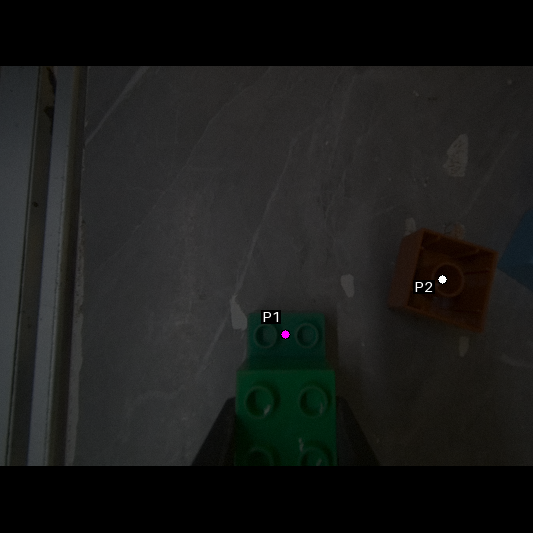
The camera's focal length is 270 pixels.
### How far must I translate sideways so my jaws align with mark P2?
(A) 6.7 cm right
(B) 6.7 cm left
(A) 6.7 cm right

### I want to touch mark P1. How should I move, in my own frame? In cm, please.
0.1 cm right, 1.6 cm up and 2.0 cm forward

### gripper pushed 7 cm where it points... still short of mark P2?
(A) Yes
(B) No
(B) No

